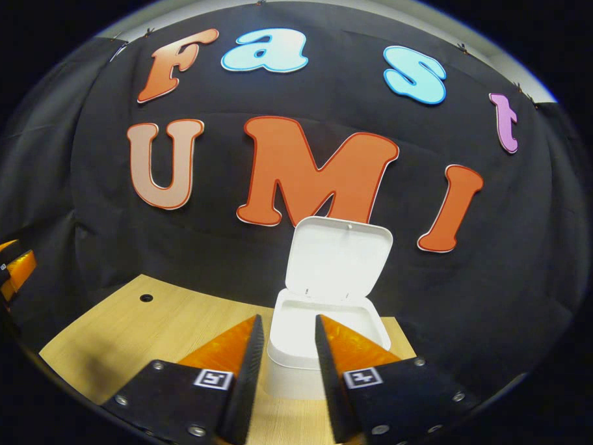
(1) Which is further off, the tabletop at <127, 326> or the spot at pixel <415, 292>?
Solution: The spot at pixel <415, 292> is deeper.
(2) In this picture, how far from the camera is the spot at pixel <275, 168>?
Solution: Estimated at 452 millimetres.
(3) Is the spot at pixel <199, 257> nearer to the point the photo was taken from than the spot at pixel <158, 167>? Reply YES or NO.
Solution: NO
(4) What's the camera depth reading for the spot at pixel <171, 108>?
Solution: About 407 millimetres.
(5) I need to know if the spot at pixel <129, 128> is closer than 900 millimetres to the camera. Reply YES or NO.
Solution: YES
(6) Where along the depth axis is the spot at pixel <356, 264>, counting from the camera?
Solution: Depth: 375 millimetres.
